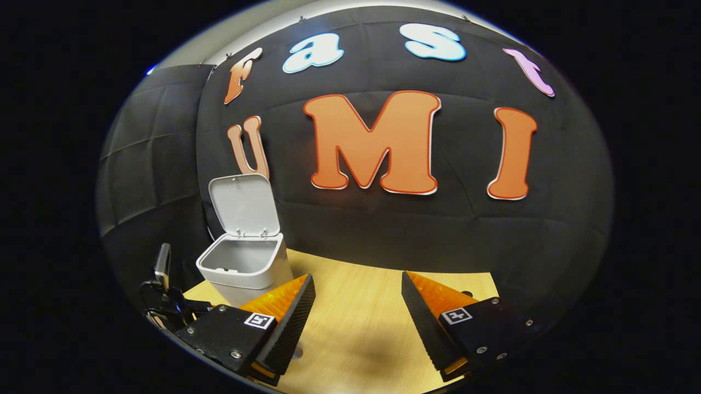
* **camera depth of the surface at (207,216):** 75.0 cm
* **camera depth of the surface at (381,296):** 49.2 cm
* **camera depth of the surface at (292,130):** 44.1 cm
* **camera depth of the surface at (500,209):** 34.6 cm
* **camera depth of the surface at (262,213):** 39.9 cm
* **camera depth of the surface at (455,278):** 50.2 cm
